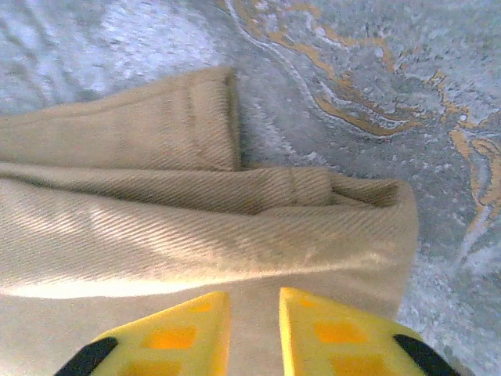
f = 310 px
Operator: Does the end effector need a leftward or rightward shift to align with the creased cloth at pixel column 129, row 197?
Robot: left
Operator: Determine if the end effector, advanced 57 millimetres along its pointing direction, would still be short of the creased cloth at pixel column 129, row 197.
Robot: no
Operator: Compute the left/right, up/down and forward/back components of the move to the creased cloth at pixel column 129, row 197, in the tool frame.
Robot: 43 millimetres to the left, 24 millimetres up, 25 millimetres forward
